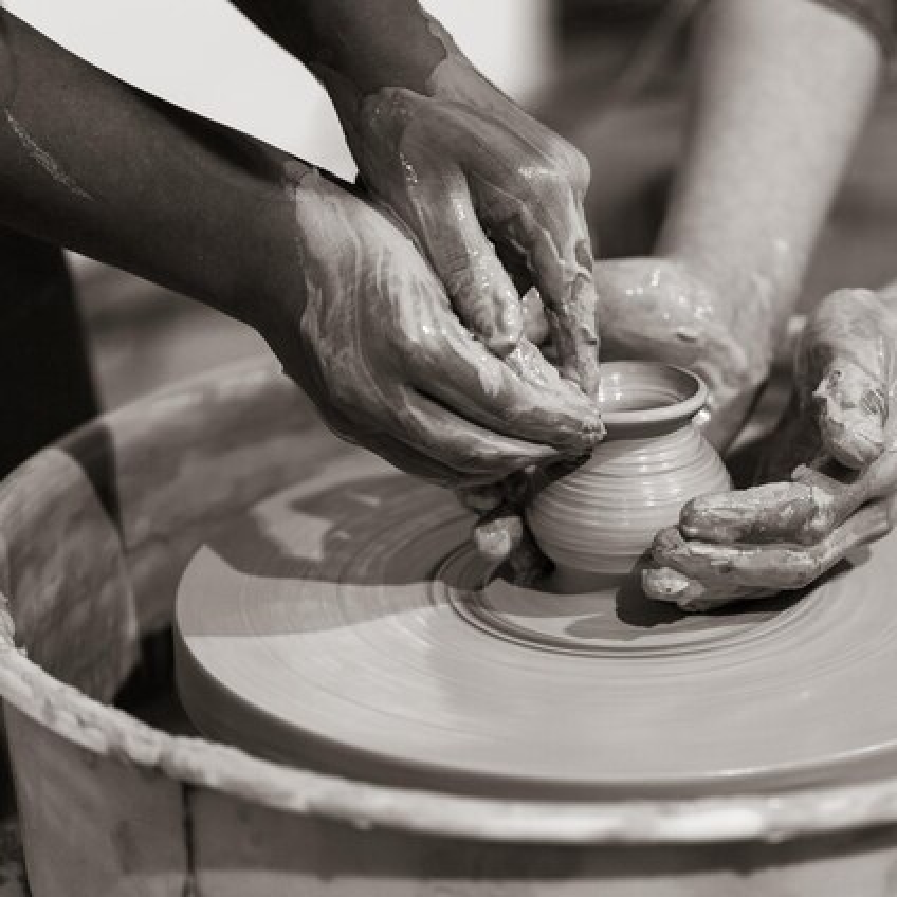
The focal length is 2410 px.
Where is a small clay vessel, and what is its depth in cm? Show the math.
Location: (629, 472)
Opposite edges: (568, 572), (690, 373)
Size in the image = √((690 - 568)² + (572 - 373)²) = 233 px
Actual size ≈ 8.0 cm
Depth = focal length · actual size / size in the image = 2410 · 8.0 / 233 = 82.7 cm
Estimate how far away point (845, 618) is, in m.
0.823
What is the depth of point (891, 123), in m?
1.225
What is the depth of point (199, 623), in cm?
82.5
